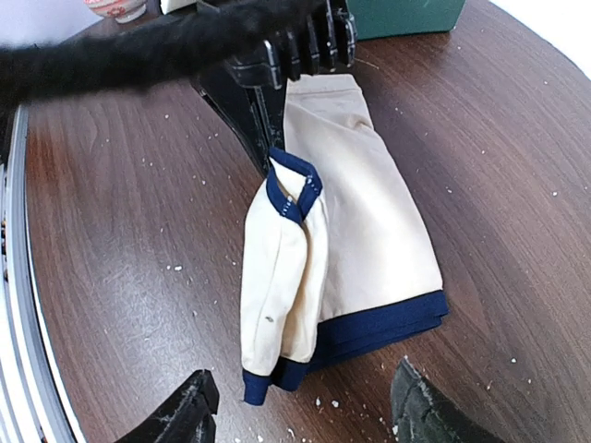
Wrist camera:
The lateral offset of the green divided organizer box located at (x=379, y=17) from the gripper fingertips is 7.7 cm right.
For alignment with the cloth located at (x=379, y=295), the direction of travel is right.
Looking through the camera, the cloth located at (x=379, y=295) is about 18.2 cm away.
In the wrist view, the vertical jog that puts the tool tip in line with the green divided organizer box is 16.7 cm up.
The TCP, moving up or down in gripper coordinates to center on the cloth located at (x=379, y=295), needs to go 2.8 cm down.
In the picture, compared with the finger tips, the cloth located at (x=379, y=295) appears higher.
